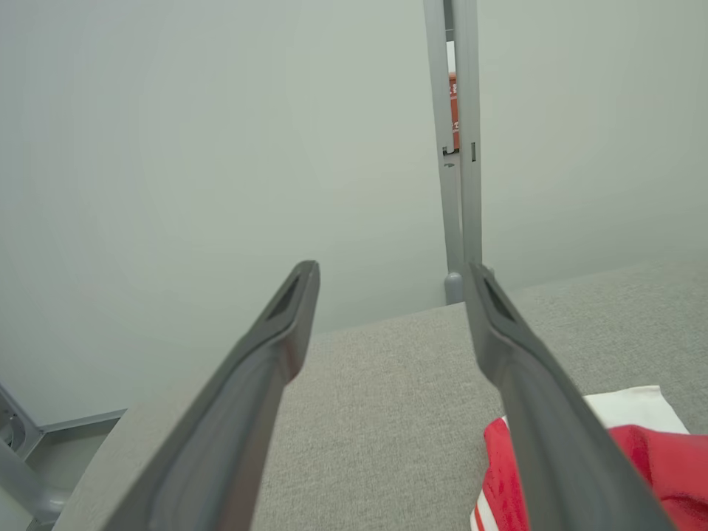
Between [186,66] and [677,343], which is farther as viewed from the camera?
[186,66]

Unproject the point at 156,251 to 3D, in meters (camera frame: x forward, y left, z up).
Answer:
(0.681, 0.359, 0.026)

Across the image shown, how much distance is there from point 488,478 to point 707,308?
30.9 centimetres

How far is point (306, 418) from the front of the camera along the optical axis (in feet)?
1.101

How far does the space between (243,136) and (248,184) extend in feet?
0.264

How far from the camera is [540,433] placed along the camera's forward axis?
6.0 cm

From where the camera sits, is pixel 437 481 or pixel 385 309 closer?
pixel 437 481

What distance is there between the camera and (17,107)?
21.89 inches

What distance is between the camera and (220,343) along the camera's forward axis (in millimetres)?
778

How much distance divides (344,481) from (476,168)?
56.1 centimetres

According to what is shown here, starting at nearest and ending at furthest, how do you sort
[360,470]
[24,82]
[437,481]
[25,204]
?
[437,481], [360,470], [24,82], [25,204]

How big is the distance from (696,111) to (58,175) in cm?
116.1

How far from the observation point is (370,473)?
0.276 meters

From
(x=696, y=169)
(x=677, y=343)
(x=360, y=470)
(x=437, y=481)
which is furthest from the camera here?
(x=696, y=169)

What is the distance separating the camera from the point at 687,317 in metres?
0.335

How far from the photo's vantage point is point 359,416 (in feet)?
1.060

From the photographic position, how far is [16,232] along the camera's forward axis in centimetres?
64.4

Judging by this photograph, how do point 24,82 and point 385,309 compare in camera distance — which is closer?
point 24,82

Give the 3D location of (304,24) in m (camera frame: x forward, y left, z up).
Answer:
(0.534, 0.074, 0.363)

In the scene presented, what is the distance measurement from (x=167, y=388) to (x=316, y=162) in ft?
1.327

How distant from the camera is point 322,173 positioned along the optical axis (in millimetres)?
637

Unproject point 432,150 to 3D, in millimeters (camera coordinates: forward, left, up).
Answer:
(630, -141, 206)

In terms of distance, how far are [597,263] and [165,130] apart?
2.914 ft
